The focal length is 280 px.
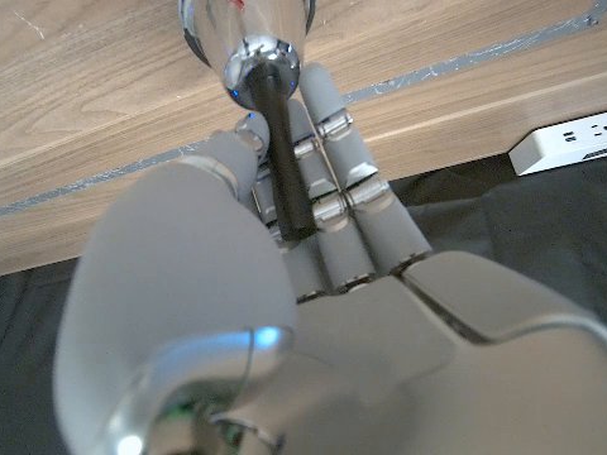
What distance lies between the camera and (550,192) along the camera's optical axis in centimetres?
50.8

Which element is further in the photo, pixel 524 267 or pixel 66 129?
pixel 524 267

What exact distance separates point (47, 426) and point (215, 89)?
79.1cm

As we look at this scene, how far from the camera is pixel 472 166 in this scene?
0.558 m

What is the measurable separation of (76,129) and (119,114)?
5.2cm

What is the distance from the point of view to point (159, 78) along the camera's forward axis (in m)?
0.237

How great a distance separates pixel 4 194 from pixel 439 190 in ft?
2.253

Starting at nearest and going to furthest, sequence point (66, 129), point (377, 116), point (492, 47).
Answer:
point (66, 129) → point (492, 47) → point (377, 116)

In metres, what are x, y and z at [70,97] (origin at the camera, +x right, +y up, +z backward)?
(-0.209, 0.107, -0.231)

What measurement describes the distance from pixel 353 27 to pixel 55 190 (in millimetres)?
410

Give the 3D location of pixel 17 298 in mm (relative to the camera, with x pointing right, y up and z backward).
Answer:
(-751, -172, -650)

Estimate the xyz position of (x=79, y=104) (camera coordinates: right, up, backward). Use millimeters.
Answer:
(-207, 105, -239)

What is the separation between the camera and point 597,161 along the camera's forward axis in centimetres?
50.8

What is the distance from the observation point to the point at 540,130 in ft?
1.565

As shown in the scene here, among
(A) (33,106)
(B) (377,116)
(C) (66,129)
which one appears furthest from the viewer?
(B) (377,116)

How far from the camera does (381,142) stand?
1.378 ft

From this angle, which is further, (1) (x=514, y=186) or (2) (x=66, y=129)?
(1) (x=514, y=186)

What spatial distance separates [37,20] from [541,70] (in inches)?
18.71

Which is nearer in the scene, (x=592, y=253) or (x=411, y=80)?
(x=411, y=80)

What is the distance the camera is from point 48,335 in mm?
613

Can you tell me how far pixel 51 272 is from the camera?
2.125ft

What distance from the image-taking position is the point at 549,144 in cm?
47.2

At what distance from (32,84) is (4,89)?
0.078 ft
